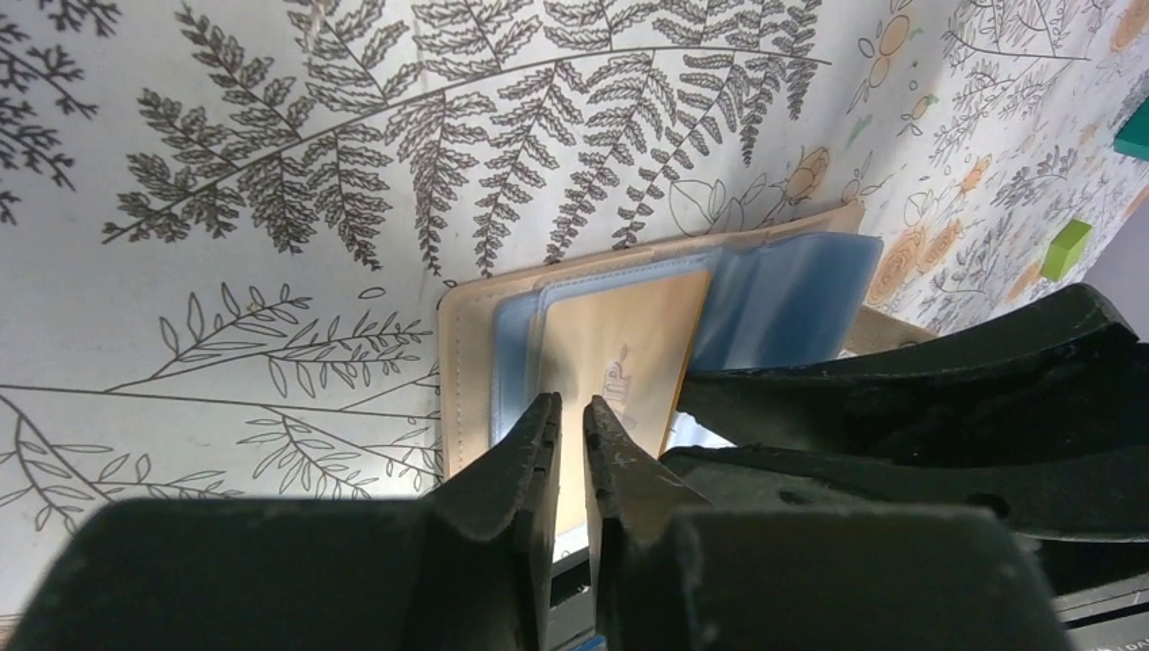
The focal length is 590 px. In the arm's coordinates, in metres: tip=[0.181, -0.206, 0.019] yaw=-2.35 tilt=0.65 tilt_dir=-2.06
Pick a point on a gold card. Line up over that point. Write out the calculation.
Gold card: pixel (615, 331)
Spot straight below the gripper: (548, 384)
Offset right in the picture ~ 0.021 m
Offset up in the picture ~ 0.008 m
Picture right, in the arm's axes = (cos(yaw), sin(yaw)) = (cos(-2.35), sin(-2.35)) = (-0.703, -0.711)
Picture up, in the arm's axes = (-sin(yaw), cos(yaw)) = (0.711, -0.703)
Move = offset right * picture right + offset up * picture up = 0.021 * (-0.703, -0.711) + 0.008 * (0.711, -0.703) = (-0.009, -0.021) m
Target = tip + move = (0.181, -0.206) + (-0.009, -0.021) = (0.172, -0.227) m
Length of the move = sqrt((-0.009)**2 + (-0.021)**2) = 0.023 m
Lined up to begin with (within 0.02 m)? 0.023 >= 0.02, so no
